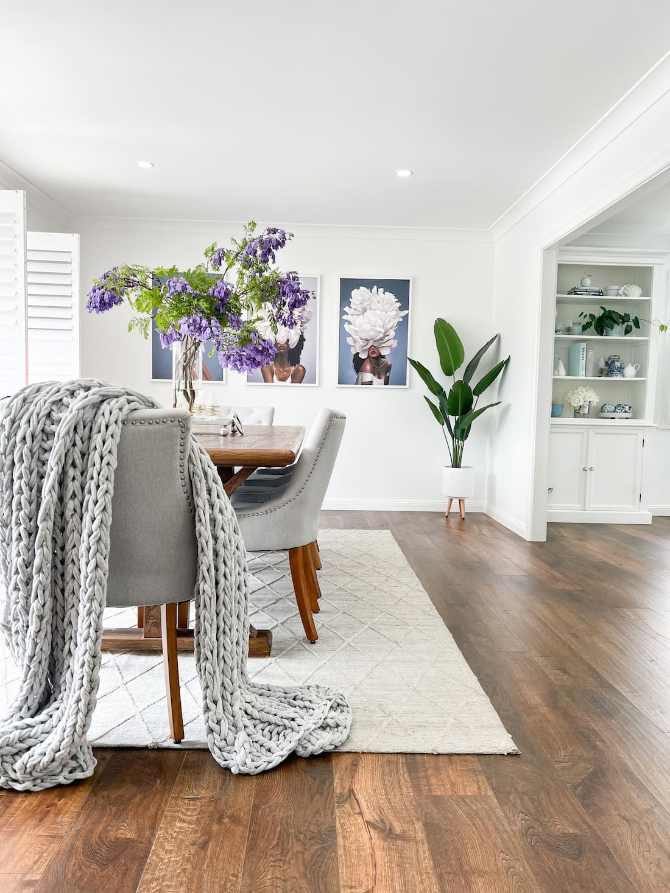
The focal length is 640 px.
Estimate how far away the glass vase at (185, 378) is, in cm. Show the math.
Edge pixels: (190, 337), (188, 410)
True span ~ 30.0 cm
Span in the image = sqrt((190 - 188)**2 + (410 - 337)**2) = 73 px
Depth = focal length * true span / span in the image = 640 * 30.0 / 73 = 263.0 cm
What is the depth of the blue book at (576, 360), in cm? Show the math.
Edge pixels: (579, 342), (577, 377)
True span ~ 27.7 cm
Span in the image = sqrt((579 - 577)**2 + (377 - 342)**2) = 35 px
Depth = focal length * true span / span in the image = 640 * 27.7 / 35 = 506.5 cm
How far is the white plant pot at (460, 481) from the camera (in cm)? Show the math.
Edge pixels: (463, 466), (463, 499)
True span ~ 26.4 cm
Span in the image = 499 - 466 = 33 px
Depth = focal length * true span / span in the image = 640 * 26.4 / 33 = 512.0 cm
